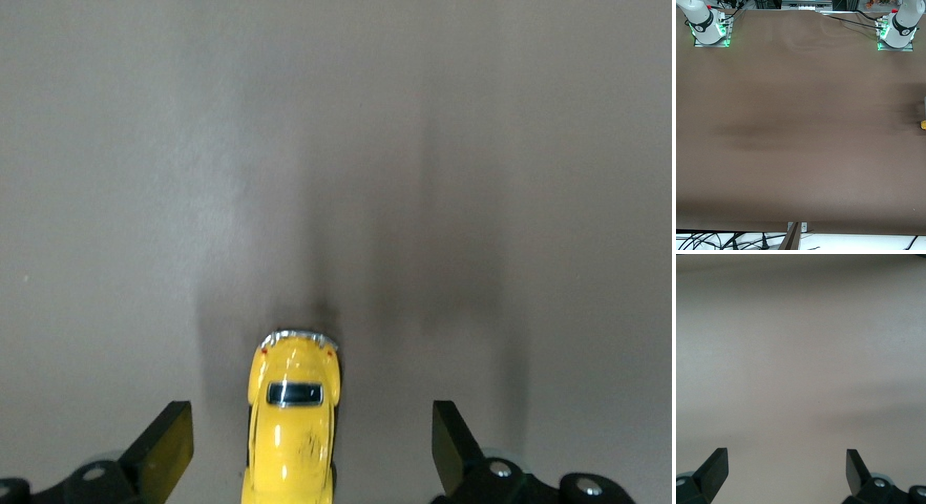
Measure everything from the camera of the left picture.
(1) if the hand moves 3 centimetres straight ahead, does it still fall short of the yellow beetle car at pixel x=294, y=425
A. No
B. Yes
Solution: A.
